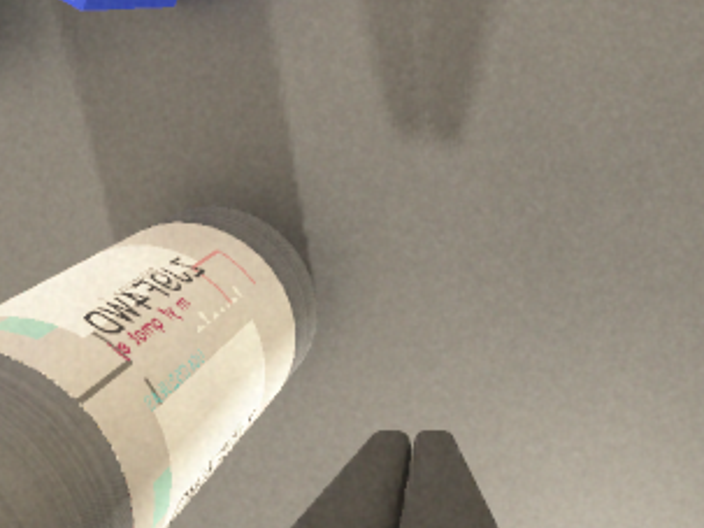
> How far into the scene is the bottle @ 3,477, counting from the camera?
11.8 centimetres.
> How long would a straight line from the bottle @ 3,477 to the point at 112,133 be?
11.1 centimetres.
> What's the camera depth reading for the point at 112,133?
21.1 centimetres.
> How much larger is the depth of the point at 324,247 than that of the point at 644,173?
2.8 centimetres.
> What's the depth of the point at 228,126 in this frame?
20.1 centimetres.
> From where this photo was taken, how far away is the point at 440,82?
18.3 centimetres.
